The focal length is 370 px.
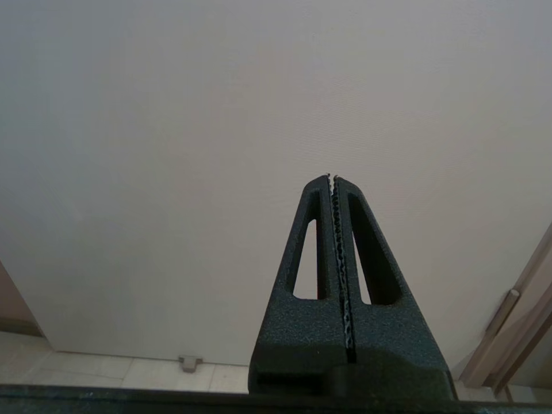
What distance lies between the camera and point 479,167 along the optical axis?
0.437 metres

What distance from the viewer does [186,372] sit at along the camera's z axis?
0.778m

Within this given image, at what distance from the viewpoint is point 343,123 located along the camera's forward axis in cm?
40.9

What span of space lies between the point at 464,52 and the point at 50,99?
436 millimetres

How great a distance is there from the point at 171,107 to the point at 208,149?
0.209 ft

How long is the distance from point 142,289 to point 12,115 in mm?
339

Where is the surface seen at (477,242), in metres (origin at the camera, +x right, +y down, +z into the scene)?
(0.291, 0.051, 0.514)

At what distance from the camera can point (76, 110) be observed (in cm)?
42.2

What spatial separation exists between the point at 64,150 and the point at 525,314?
707mm

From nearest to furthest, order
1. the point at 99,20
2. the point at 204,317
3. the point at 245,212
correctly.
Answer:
1. the point at 99,20
2. the point at 245,212
3. the point at 204,317

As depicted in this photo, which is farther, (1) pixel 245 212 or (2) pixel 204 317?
(2) pixel 204 317

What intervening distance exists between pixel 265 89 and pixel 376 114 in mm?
124

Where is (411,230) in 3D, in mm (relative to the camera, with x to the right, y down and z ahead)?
(194, 33, 515)

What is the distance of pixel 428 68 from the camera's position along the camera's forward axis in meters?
0.362

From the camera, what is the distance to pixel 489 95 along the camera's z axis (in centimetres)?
37.6

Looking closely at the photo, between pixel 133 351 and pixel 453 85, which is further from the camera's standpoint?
pixel 133 351

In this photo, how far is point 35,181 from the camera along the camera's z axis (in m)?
0.496

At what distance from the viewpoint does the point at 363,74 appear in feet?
1.216

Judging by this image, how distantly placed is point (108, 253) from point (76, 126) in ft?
0.755

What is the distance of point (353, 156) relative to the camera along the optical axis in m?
0.438

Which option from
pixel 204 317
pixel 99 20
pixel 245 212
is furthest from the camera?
pixel 204 317

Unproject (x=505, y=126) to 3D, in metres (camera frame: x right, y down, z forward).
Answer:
(0.257, -0.091, 0.398)

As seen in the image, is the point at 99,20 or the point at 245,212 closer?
the point at 99,20
